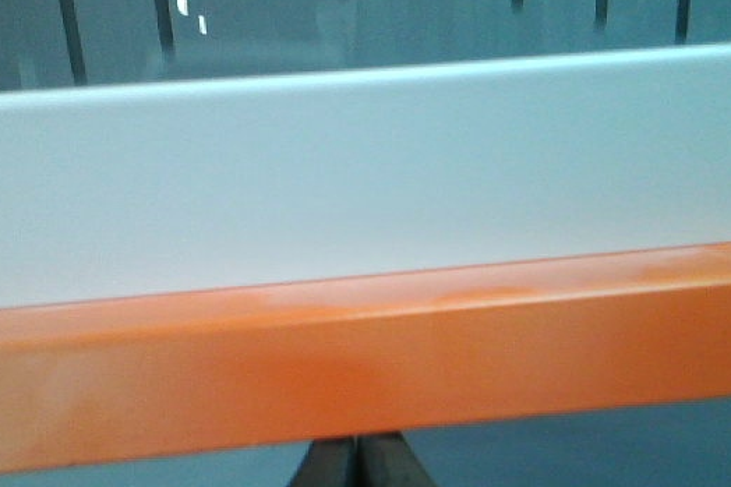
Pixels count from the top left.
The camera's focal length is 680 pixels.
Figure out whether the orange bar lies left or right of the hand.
left
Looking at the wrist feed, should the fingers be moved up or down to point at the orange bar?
up
